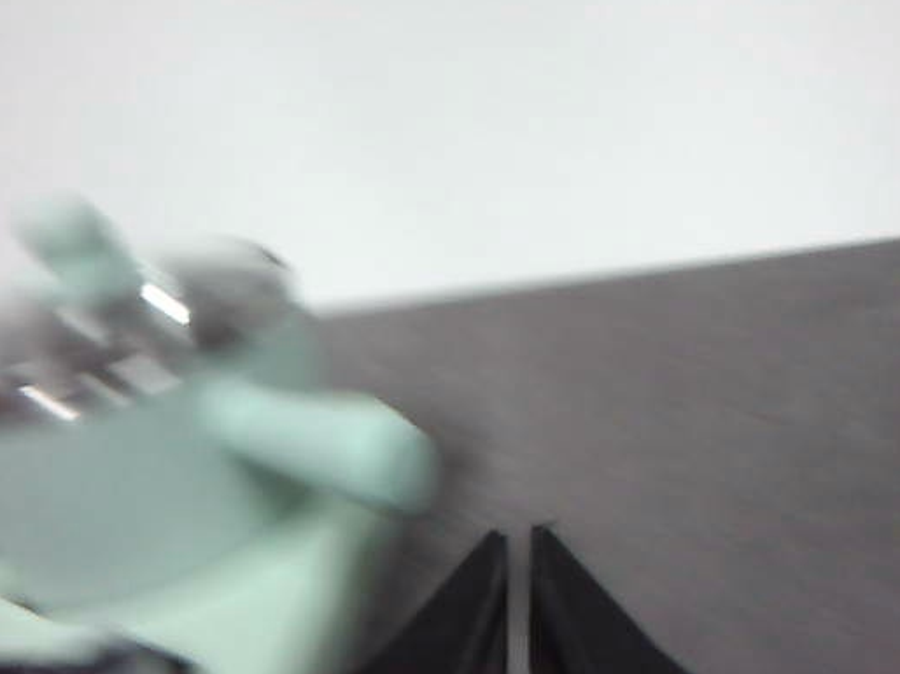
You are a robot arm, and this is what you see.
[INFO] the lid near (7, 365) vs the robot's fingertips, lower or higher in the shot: higher
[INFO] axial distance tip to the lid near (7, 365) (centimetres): 23
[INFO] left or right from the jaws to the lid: left
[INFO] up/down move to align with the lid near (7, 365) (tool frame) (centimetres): down by 6
